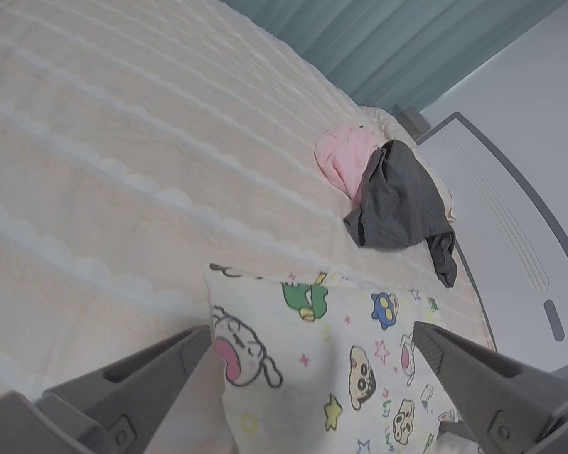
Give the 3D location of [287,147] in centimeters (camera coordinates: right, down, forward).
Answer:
(0.4, -12.4, 32.6)

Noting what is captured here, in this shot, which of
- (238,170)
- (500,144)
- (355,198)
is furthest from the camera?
(500,144)

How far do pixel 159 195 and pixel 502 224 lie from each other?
1.123 meters

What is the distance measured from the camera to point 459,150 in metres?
0.923

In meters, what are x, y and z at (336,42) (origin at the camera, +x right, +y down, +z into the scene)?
(0.282, -1.110, 1.012)

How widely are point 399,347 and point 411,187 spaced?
28.3cm

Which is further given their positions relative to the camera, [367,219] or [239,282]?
[367,219]

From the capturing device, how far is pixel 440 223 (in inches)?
18.94

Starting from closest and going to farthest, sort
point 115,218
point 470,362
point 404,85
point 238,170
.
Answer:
1. point 470,362
2. point 115,218
3. point 238,170
4. point 404,85

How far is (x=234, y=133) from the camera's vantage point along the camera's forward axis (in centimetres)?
26.3

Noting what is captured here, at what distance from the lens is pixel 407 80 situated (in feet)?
3.846

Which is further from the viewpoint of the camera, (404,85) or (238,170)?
(404,85)

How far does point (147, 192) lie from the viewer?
158 mm

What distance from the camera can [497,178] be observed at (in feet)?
2.299

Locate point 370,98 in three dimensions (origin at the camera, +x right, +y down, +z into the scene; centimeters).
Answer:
(60.1, -93.2, 132.7)

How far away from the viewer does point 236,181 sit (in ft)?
0.734

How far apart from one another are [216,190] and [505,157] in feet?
4.145

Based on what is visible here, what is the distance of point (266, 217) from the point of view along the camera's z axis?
0.738 feet

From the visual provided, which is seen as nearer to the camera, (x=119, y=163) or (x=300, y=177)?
(x=119, y=163)

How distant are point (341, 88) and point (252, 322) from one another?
1546 mm

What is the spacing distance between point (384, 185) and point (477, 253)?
0.769 meters

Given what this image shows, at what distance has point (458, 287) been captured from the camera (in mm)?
575

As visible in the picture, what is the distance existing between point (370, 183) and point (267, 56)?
1.689 feet
